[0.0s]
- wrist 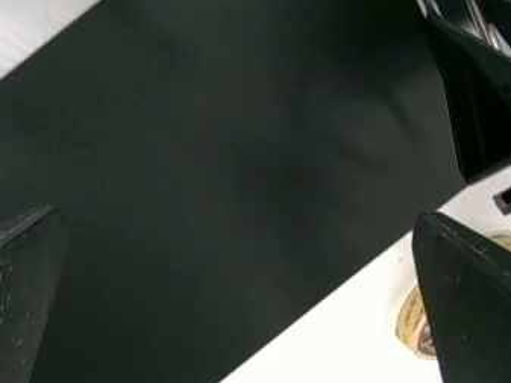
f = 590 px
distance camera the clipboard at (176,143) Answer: Its depth is about 26.7cm.
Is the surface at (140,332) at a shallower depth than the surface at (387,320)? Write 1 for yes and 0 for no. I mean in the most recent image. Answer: 1
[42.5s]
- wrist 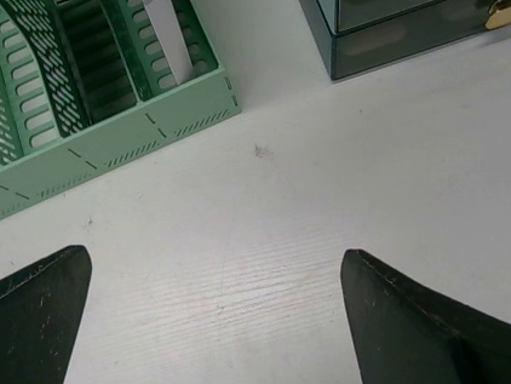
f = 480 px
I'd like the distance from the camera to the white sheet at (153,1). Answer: 32.2cm or so.
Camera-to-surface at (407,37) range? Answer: 45.4cm or so.
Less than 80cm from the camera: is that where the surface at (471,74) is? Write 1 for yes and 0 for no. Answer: 1
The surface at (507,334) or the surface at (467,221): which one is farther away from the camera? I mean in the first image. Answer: The surface at (467,221) sits farther back.
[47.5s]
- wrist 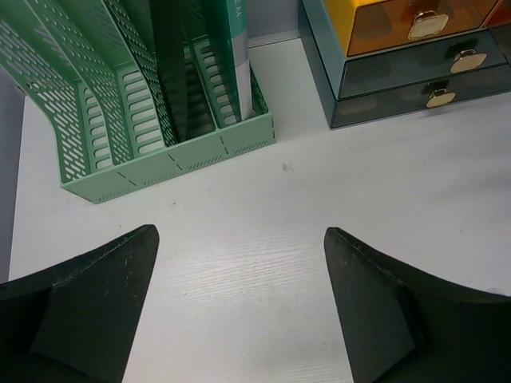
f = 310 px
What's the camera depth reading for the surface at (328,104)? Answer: 49.7cm or so.
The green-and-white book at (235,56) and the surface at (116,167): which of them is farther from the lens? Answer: The surface at (116,167) is the farther one.
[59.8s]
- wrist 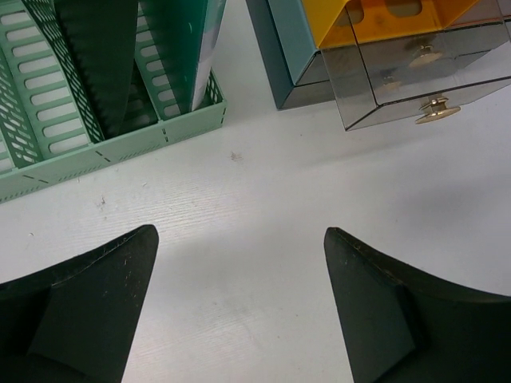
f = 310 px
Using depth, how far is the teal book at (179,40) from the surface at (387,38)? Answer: approx 22.0cm
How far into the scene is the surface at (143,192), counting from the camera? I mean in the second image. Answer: 49.1cm from the camera.
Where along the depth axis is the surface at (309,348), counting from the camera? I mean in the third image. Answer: 42.3cm from the camera.
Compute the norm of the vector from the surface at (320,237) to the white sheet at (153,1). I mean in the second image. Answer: My estimate is 25.4cm.
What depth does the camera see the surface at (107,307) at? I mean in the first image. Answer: The depth is 30.1cm.
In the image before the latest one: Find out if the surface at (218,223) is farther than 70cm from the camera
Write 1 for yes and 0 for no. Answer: 0
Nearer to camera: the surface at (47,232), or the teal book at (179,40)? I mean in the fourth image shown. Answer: The teal book at (179,40) is the nearer one.
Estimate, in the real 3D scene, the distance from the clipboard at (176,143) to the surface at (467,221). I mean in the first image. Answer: It's about 20.0cm.
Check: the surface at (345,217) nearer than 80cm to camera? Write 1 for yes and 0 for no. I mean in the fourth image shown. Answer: 1
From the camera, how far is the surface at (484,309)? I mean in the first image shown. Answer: 10.6cm from the camera.
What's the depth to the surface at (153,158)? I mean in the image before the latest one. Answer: Roughly 45.4cm.
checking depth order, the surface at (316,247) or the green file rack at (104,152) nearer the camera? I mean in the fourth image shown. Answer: Going with the green file rack at (104,152).
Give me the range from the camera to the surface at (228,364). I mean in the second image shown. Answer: Looks like 43.2cm.
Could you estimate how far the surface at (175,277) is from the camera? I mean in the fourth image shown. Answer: That's 42.8cm.
